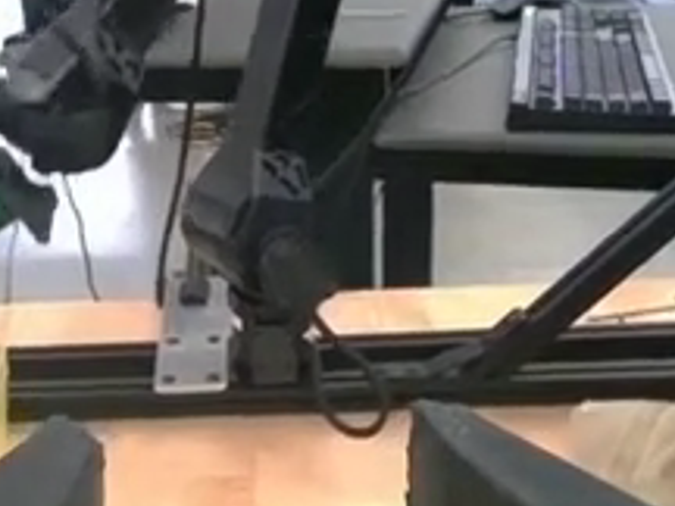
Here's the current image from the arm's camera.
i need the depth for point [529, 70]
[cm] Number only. 113.0
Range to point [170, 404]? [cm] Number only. 69.6
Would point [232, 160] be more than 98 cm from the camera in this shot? No
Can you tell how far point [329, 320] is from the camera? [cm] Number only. 81.7
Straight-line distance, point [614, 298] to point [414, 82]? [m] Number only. 0.448
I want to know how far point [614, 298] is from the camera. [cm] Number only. 84.7
